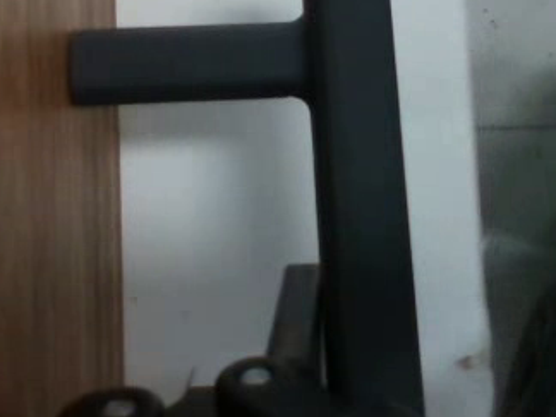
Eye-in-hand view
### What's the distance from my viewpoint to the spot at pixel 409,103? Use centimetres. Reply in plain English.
In this image, the depth of the spot at pixel 409,103 is roughly 25 cm.

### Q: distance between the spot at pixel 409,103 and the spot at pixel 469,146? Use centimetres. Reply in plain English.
The spot at pixel 469,146 lies at a distance from the spot at pixel 409,103 of about 2 cm.

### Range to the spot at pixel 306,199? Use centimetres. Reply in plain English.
From the viewpoint of this photo, the spot at pixel 306,199 is 24 cm away.

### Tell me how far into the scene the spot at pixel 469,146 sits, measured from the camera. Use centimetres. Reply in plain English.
The z-distance from the camera to the spot at pixel 469,146 is 24 cm.

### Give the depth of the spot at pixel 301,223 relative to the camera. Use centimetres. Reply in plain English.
The distance from the camera to the spot at pixel 301,223 comes out to 24 cm.

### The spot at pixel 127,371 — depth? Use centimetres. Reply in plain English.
From where the picture was taken, the spot at pixel 127,371 is about 24 cm away.

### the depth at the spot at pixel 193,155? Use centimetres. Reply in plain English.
The range from the camera to the spot at pixel 193,155 is 24 cm.

